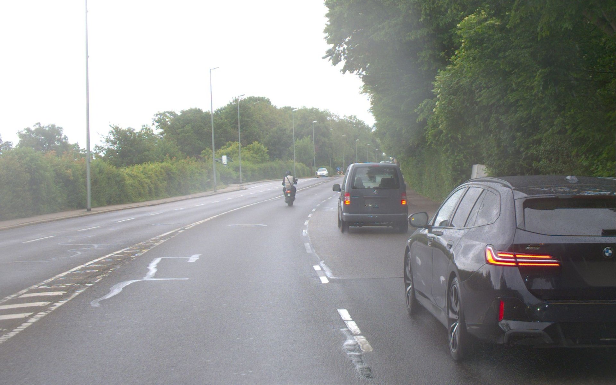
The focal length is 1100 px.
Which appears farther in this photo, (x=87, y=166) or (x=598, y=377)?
(x=87, y=166)

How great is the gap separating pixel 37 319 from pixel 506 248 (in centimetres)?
576

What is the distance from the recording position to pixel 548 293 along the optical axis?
294 inches

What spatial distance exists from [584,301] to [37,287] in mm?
8578

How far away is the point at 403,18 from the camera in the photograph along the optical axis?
149ft

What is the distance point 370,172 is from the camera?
2761cm

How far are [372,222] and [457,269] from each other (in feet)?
67.2

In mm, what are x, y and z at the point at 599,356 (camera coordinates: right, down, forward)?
(1967, 1118, 7361)

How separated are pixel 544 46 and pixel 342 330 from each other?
12.4m

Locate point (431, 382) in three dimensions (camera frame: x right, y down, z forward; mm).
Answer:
(902, 1383, 7907)

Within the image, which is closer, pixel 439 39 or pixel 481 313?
pixel 481 313

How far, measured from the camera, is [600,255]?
7473mm

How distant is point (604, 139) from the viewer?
2321 cm

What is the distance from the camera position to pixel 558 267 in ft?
24.7

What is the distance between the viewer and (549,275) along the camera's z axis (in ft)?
24.7

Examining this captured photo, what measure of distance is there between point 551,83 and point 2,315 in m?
14.1

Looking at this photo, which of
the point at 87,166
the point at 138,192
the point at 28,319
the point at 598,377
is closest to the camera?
the point at 598,377

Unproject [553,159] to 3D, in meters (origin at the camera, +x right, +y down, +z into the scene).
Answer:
(6.17, -0.73, 27.40)

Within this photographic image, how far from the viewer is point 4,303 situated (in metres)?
12.7

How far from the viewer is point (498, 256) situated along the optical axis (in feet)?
24.8

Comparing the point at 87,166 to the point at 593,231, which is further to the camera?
the point at 87,166

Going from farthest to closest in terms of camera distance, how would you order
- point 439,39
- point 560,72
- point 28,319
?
point 439,39 → point 560,72 → point 28,319

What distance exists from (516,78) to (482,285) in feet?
61.8
